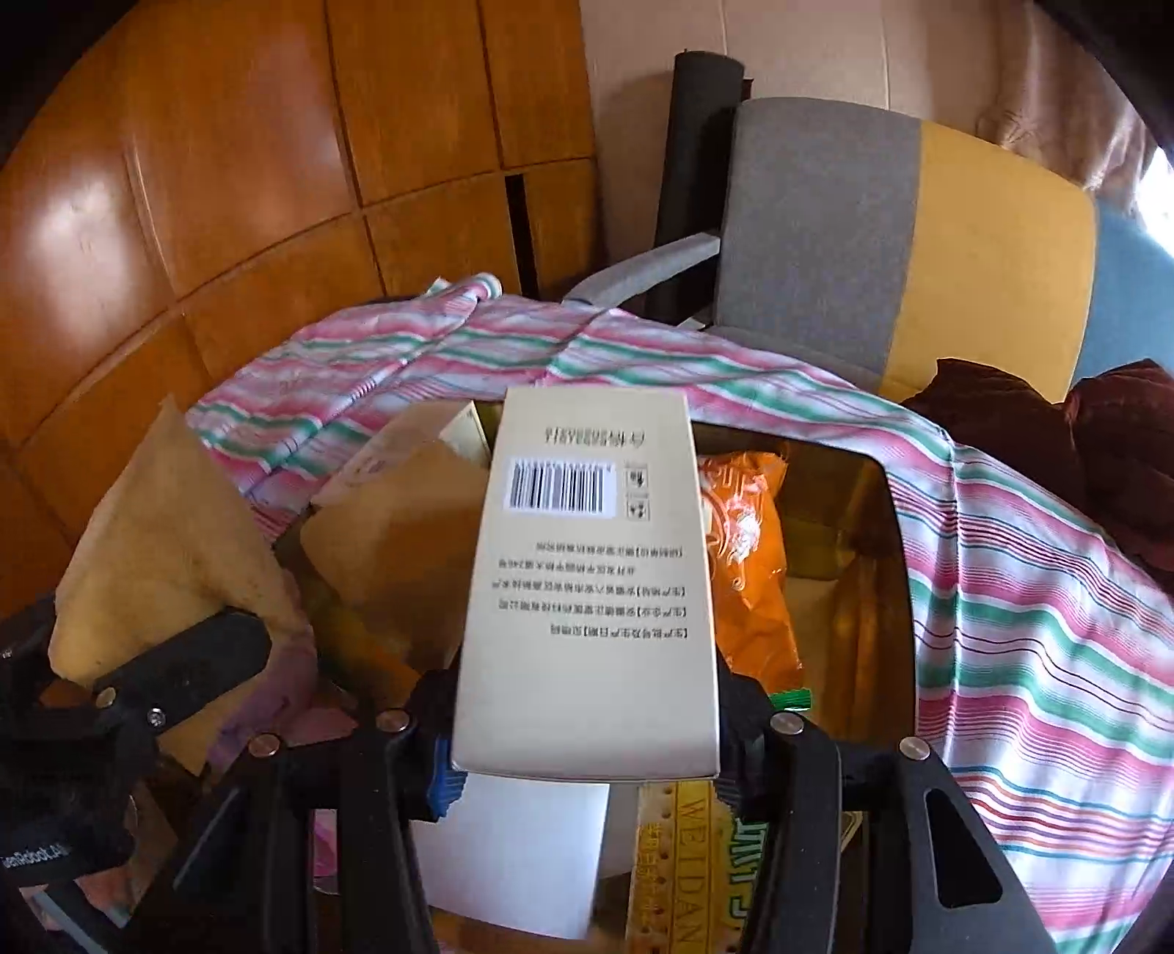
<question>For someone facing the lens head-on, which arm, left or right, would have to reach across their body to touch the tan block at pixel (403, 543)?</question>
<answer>left</answer>
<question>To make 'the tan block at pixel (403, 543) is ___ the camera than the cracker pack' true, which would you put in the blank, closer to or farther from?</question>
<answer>farther from</answer>
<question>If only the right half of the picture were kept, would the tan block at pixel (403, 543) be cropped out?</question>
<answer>yes</answer>
